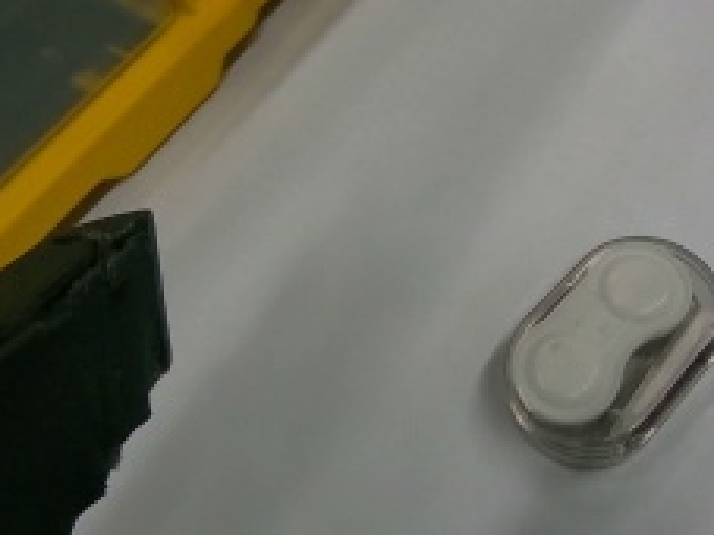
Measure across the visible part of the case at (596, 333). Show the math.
Actual span ≈ 4.2 cm
Edges: (549, 290), (674, 404)
Span in pixels = √((674 − 549)² + (404 − 290)²) = 169 px
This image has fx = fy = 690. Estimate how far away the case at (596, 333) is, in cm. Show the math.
Depth = focal length × actual span / span in pixels = 690 × 4.2 / 169 = 17.1 cm
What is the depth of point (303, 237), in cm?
22.2
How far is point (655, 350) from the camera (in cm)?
17.1
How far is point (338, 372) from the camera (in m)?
0.196
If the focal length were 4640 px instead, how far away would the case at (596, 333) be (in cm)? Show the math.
Depth = focal length × actual span / span in pixels = 4640 × 4.2 / 169 = 115.3 cm
